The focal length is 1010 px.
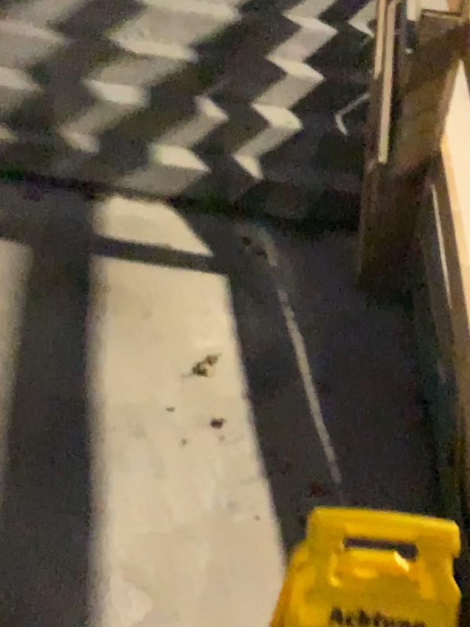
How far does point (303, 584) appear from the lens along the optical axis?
139 centimetres

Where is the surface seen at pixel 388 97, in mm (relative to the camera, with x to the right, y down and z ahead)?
(596, -842, 3938)

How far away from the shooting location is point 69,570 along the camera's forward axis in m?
2.12

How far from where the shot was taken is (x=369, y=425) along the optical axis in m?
2.82

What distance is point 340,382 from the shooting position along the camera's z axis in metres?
3.05

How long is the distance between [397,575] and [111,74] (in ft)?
12.2

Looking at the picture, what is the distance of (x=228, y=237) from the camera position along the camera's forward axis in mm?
4053

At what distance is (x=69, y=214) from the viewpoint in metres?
4.08

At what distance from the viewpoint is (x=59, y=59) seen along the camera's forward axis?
4.78 m

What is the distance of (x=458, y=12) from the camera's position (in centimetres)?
325

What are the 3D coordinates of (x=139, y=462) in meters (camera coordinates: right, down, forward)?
(-0.24, 0.38, 2.54)

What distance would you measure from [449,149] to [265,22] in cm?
200

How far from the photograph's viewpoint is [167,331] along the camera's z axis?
10.7 feet

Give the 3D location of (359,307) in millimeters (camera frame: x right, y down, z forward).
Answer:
(442, -19, 3572)

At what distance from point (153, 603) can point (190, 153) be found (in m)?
2.76
